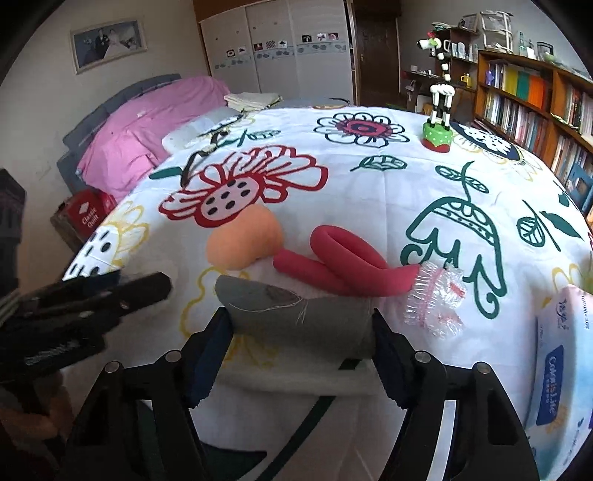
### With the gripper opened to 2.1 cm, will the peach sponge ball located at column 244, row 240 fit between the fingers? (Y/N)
N

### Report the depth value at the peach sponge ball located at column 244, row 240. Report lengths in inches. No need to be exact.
6 in

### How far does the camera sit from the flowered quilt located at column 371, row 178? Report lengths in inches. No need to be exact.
8 in

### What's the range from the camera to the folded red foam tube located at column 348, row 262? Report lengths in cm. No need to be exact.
13 cm

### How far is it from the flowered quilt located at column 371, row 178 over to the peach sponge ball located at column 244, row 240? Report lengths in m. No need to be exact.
0.15 m

